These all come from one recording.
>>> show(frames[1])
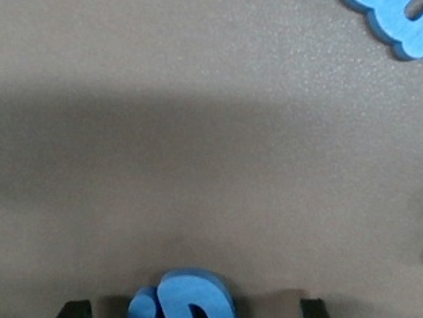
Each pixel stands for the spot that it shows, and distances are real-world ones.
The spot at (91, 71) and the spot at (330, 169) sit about 8 centimetres from each other.
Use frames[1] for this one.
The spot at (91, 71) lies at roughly 15 centimetres from the camera.
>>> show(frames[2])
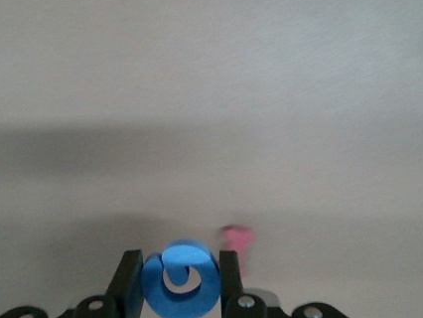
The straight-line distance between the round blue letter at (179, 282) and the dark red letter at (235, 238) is 9 centimetres.
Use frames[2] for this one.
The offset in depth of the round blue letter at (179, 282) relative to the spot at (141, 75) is -7 centimetres.
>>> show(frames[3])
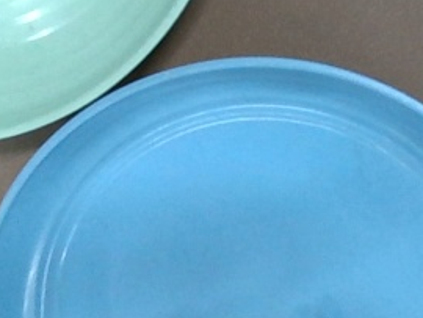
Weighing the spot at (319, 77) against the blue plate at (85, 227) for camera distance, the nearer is the spot at (319, 77).
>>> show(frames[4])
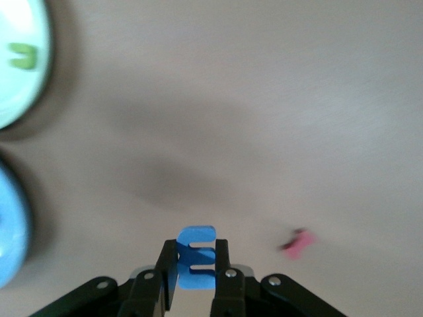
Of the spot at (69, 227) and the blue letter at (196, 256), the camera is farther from the spot at (69, 227).
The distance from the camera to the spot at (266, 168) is 26 centimetres.
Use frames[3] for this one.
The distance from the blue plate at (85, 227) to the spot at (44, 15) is 8 centimetres.
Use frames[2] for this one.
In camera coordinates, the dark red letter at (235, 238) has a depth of 24 centimetres.
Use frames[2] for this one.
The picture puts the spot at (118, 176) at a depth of 24 centimetres.
